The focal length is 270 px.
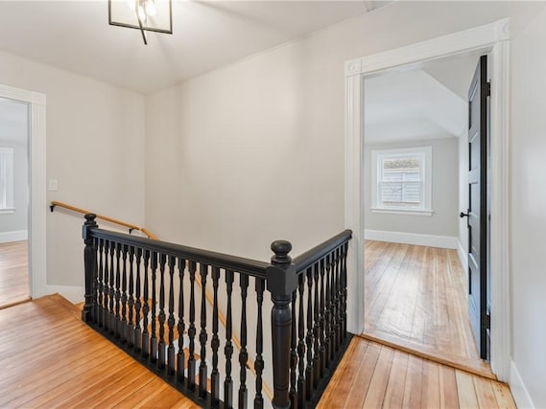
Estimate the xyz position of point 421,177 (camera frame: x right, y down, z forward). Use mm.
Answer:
(3094, -564, 5785)

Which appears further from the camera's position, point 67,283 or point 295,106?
point 67,283

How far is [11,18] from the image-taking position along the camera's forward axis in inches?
75.8

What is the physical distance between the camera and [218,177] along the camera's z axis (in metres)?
2.82

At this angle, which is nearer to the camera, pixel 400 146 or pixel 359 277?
pixel 359 277

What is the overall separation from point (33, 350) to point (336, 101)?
2817 millimetres

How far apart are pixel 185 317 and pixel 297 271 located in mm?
2514

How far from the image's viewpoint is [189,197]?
307 cm

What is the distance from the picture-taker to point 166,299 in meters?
3.41

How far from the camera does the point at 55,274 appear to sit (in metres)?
2.72

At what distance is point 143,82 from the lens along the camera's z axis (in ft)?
10.2

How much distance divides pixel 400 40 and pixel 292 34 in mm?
831

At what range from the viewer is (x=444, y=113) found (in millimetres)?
3804

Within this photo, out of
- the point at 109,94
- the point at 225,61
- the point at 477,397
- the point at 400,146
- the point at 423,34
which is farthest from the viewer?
the point at 400,146

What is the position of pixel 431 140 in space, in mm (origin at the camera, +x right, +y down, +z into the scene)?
(3169, -1296, 5574)

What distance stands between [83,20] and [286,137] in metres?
1.78

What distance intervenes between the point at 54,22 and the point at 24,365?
2.45 meters

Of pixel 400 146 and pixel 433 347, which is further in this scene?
pixel 400 146

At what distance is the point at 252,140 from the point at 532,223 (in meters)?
1.99

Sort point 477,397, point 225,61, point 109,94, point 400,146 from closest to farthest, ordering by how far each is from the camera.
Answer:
1. point 477,397
2. point 225,61
3. point 109,94
4. point 400,146

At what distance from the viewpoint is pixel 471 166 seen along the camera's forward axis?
2211 millimetres

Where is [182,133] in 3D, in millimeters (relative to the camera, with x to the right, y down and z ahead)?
(-1062, -831, 3100)

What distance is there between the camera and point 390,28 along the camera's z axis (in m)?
1.88
